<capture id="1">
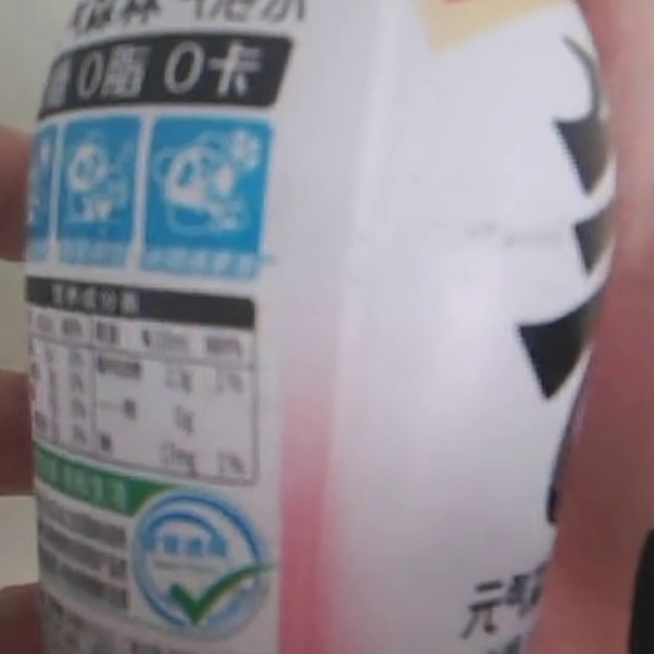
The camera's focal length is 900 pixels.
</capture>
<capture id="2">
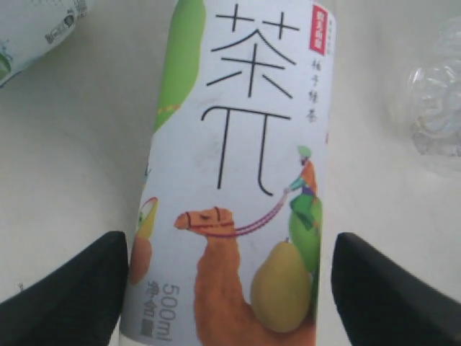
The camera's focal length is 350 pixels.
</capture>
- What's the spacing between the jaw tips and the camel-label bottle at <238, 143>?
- 4.1 cm
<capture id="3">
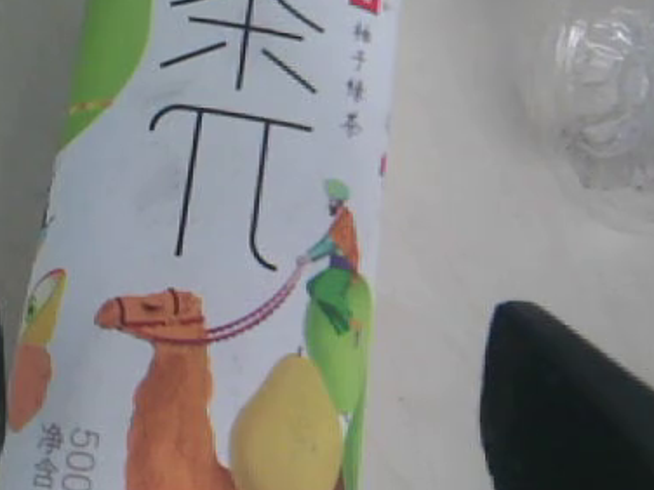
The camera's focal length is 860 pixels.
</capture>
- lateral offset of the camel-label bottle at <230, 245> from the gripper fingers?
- 0.3 cm left
